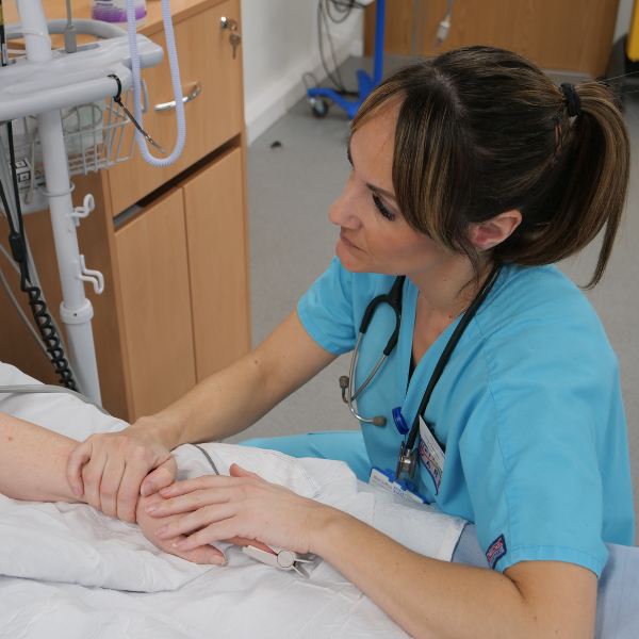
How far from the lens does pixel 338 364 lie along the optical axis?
250 centimetres

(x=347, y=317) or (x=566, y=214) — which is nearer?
(x=566, y=214)

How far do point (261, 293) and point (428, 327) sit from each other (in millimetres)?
1633

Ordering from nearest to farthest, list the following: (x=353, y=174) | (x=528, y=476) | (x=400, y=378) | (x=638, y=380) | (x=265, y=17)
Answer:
(x=528, y=476) < (x=353, y=174) < (x=400, y=378) < (x=638, y=380) < (x=265, y=17)

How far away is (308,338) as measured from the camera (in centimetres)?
142

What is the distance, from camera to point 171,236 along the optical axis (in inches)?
72.0

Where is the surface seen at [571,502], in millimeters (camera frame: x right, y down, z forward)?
(297, 215, 888)

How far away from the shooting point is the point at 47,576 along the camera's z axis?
0.85 metres

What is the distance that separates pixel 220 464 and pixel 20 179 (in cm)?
59

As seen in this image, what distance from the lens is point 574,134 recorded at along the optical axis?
105 cm

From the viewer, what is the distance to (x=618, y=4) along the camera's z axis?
4.52 meters

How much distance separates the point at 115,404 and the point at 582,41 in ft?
13.3

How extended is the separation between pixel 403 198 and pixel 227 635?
1.88 feet

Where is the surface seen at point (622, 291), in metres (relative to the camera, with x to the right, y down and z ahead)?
(1.16, -0.11, 2.89)

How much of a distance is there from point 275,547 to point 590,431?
429 millimetres

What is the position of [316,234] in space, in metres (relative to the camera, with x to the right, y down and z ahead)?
(-0.01, -0.36, 3.19)

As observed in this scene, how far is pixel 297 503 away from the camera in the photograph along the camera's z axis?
100 centimetres

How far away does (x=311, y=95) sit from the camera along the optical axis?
4.21 m

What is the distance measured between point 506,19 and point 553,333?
4.24 meters

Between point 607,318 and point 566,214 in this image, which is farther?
point 607,318

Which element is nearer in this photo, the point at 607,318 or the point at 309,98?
the point at 607,318

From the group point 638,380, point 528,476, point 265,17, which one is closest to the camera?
point 528,476

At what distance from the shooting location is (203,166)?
6.23 ft
